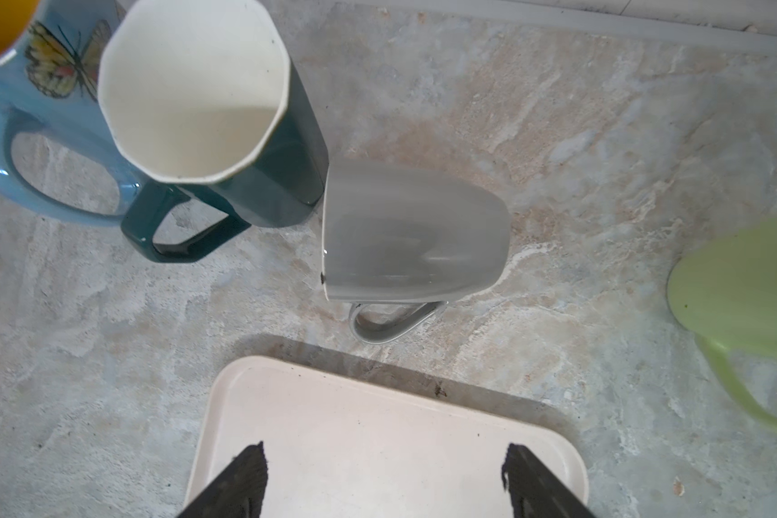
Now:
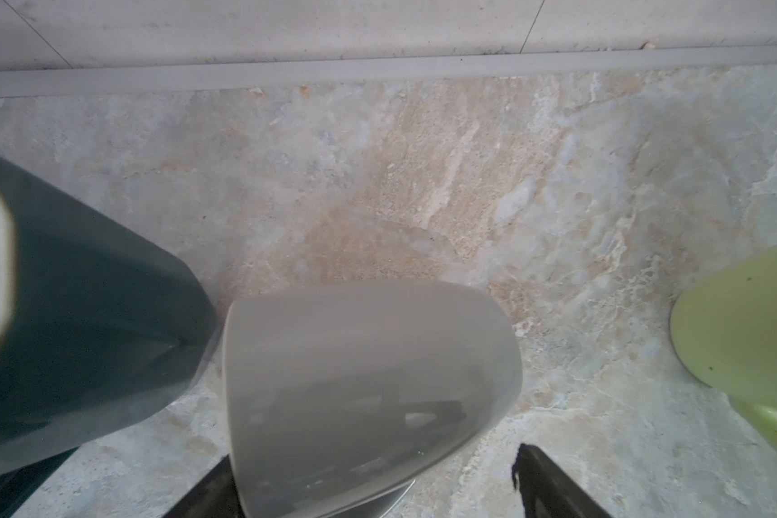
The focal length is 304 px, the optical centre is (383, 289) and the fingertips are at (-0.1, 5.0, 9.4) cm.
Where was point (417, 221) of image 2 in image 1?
[486, 146]
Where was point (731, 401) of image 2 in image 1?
[697, 342]
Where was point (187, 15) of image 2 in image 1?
out of view
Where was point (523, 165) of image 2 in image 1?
[587, 117]
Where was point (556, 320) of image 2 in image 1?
[576, 248]
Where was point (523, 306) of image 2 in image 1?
[552, 231]
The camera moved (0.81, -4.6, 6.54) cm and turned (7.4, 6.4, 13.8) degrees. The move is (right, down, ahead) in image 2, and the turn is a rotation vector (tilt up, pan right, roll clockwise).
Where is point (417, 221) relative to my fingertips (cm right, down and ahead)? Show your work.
In image 1: (486, 146)
Lens distortion: small, but non-square pixels can throw off triangulation
Estimated depth ≈ 18.7 cm
Right of the camera ≈ 2.1 cm
Down from the camera ≈ -3.9 cm
From the fingertips = (right, down, depth) - fingertips = (2.1, -3.9, 18.7) - (-0.1, 5.0, 9.4) = (2.2, -8.9, 9.3) cm
Between the fingers? no
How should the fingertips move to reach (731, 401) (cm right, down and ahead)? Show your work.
In image 1: (697, 342)
Lens distortion: small
Without the rotation = (697, 342) rotated by (-7.4, -6.4, -13.8) degrees = (645, 309)
Disparity in y = 309 - 401 = -92 px
Pixels from centre = 309 - 289 = 20 px
Depth = (focal length × move down - pixels from centre × move ahead) / disparity = (304 × (-4.6) - 20 × 6.54) / (-92) = (-1398.4 - 130.8) / (-92) = -1529.2 / (-92) = 16.6 cm
Right of the camera ≈ 19.1 cm
Down from the camera ≈ 5.7 cm
From the fingertips = (right, down, depth) - fingertips = (19.1, 5.7, 16.6) - (-0.1, 5.0, 9.4) = (19.2, 0.7, 7.2) cm
Between the fingers? no
